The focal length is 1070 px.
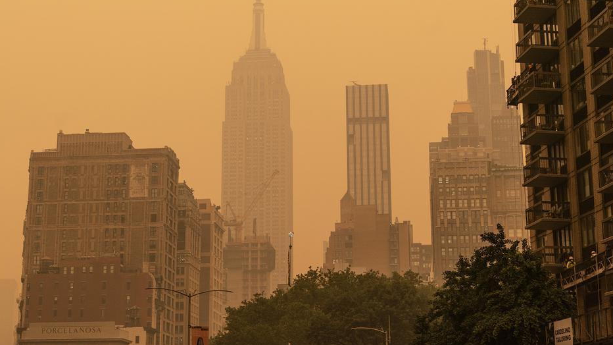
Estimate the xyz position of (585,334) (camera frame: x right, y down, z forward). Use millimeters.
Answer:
(14270, 8249, 54716)

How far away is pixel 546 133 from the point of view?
7443 centimetres

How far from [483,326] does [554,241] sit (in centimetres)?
1734

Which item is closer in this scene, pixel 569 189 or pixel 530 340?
pixel 530 340

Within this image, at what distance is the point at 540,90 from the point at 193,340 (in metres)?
29.4

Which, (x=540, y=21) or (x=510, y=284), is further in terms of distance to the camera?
(x=540, y=21)

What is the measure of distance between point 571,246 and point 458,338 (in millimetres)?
12453

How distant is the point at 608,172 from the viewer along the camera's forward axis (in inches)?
2478

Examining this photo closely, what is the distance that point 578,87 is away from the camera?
72.0 metres

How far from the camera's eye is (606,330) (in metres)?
52.0

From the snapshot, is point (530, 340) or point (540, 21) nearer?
point (530, 340)

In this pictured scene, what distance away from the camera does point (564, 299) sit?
61043mm

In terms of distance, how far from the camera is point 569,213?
72.8m

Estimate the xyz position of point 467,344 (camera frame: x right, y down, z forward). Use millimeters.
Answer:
(9393, 10002, 62522)

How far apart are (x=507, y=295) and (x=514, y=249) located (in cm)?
445

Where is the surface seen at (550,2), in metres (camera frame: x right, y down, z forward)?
(17.47, -12.19, 76.32)

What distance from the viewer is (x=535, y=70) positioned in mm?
76660

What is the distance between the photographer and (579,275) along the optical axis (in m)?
68.4

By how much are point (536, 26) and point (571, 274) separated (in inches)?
777

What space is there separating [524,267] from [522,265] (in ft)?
0.62

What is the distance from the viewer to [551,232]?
249 feet
